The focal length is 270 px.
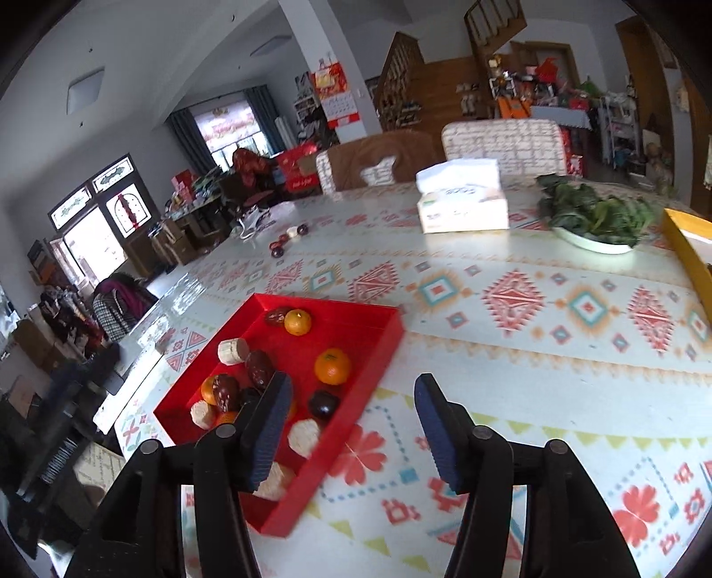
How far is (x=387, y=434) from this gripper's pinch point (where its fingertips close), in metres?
0.11

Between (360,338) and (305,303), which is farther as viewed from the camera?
(305,303)

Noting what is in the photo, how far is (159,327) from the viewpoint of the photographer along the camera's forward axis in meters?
0.54

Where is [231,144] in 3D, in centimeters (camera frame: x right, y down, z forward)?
(-276.6, -372.2, 501.7)

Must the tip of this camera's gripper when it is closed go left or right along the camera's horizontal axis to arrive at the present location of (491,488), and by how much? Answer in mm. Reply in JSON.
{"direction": "right", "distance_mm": 33}

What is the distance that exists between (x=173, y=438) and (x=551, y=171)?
1.08 meters

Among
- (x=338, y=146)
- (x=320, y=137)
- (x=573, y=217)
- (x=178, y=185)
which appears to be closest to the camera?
(x=573, y=217)

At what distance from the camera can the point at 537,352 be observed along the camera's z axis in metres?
0.21

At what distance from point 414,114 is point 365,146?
3.07 meters

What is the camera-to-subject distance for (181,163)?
418.1cm

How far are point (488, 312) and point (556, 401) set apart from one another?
0.400 feet

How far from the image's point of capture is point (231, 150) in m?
5.06

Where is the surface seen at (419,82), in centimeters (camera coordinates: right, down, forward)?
(102.0, -339.4, 299.6)

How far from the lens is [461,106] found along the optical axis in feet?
8.29

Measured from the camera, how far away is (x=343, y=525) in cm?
15.5

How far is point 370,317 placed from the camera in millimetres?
291

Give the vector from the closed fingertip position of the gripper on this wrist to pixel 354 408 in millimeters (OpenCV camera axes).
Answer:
(1, 47, 86)

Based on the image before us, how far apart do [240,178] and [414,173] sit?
10.545 feet

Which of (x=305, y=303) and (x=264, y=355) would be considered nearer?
(x=264, y=355)

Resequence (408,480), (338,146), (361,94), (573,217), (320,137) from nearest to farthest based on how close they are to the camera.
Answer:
(408,480)
(573,217)
(338,146)
(361,94)
(320,137)

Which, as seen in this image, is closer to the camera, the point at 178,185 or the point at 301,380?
the point at 301,380

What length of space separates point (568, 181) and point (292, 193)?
2.86 metres

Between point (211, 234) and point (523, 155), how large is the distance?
13.596 ft

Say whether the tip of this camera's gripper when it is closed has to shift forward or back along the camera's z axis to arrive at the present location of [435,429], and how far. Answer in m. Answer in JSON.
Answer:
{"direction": "back", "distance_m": 0.047}

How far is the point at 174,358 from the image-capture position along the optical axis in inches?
16.02

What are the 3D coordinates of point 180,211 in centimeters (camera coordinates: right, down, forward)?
(-281.9, -157.0, 367.2)

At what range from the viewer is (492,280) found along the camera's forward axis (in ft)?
0.97
